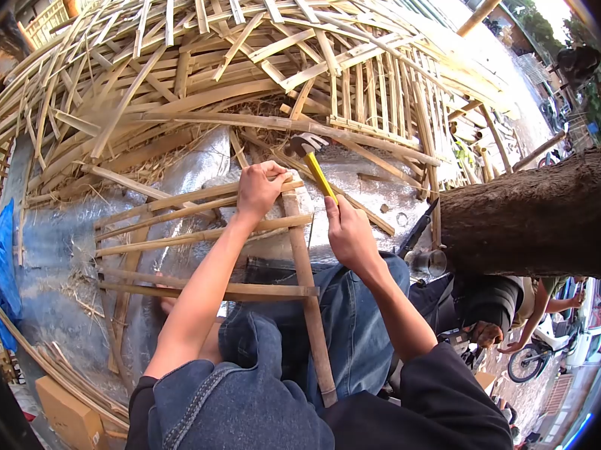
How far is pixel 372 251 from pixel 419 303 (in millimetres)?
313

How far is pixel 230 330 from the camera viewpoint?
1.369 ft

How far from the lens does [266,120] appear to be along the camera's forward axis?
460mm

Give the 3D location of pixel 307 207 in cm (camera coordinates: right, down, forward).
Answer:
(1.5, -3.6, 48.6)

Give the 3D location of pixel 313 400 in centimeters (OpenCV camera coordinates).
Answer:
(2.7, 31.6, 32.6)

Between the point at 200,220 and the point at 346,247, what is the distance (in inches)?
14.08

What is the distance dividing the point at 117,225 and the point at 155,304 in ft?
0.759

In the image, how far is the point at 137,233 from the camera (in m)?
0.462

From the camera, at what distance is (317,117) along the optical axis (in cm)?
65.5

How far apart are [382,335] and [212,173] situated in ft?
1.792

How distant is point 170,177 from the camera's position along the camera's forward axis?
51.7 cm

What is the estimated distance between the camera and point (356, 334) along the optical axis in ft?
1.361

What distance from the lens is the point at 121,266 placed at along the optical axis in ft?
1.440

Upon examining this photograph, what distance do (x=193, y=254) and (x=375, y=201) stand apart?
0.489 m

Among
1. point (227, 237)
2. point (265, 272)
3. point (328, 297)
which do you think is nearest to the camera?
point (227, 237)

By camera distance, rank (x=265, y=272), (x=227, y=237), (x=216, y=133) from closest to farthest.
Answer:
(x=227, y=237)
(x=265, y=272)
(x=216, y=133)

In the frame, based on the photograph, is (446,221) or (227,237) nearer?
(227,237)

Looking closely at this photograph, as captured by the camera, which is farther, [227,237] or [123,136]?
[123,136]

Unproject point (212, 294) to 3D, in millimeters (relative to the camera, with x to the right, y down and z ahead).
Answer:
(-131, 105, 317)

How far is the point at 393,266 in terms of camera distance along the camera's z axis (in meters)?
0.458

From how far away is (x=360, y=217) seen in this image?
0.349m

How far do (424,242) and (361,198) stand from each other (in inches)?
9.62
